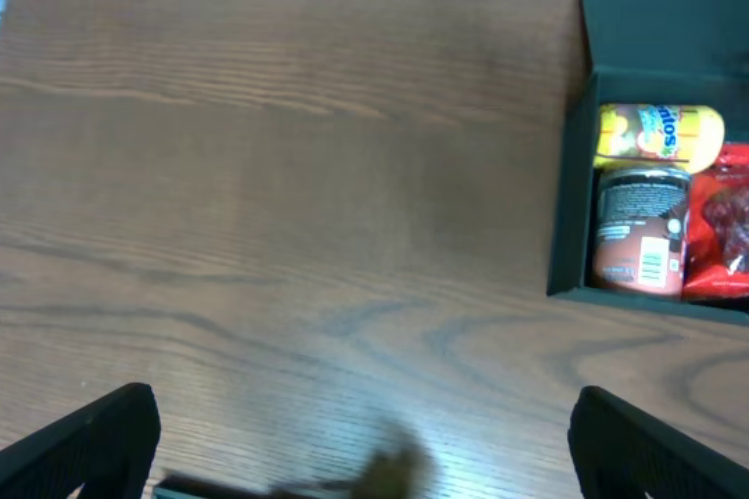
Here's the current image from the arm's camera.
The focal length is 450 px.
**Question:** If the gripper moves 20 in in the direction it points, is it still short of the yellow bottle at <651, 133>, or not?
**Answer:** No.

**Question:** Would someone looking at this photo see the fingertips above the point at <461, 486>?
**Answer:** Yes.

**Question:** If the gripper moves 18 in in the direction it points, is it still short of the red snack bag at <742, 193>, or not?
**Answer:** No.

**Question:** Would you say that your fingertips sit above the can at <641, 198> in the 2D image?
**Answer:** No.

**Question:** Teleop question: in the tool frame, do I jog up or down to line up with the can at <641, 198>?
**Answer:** Down.

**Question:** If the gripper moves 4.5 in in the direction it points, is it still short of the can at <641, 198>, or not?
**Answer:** Yes.

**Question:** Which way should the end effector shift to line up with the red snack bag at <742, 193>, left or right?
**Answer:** Right.

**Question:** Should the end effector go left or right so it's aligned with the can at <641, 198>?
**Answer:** Right.

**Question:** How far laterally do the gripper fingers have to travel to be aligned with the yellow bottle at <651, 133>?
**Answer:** Right: 9.4 in.

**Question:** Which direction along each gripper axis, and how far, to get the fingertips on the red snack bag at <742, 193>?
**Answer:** Right: 12.2 in, down: 1.8 in, forward: 10.8 in.

